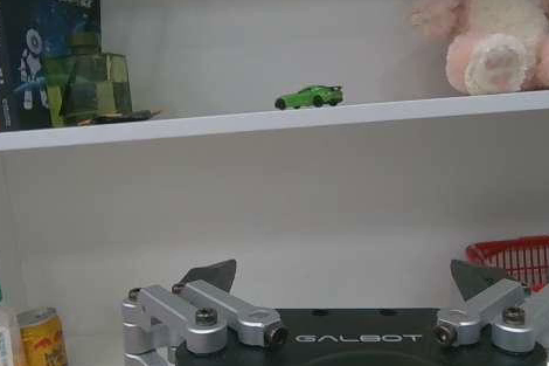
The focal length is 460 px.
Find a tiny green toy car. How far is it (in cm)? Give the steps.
Position in the image: (308, 97)
Endpoints: (276, 99), (343, 93)
Apparent size = sqrt((343 - 276)^2 + (99 - 93)^2) = 67 px
Real size: about 7.9 cm
Distance = focal length * real size / apparent size = 460 * 7.9 / 67 = 54.2 cm
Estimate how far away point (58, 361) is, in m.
0.63
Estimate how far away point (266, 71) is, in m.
0.70
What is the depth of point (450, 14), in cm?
56.1
